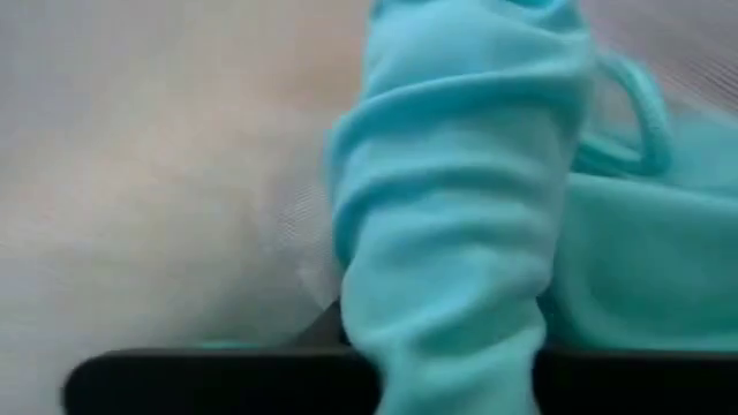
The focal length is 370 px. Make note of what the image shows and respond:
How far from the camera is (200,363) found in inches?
1.38

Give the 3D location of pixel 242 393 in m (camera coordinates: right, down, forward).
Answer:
(-0.012, 0.017, 0.035)

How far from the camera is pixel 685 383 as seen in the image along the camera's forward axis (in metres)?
0.04

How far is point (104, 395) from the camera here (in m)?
0.04

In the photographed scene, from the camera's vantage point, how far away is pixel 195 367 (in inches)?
1.37

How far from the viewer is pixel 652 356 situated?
36 millimetres

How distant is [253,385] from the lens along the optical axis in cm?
3.5

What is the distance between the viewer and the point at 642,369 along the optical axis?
0.115 feet

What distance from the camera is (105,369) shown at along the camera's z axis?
0.109 ft

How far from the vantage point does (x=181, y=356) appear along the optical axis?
0.04 metres
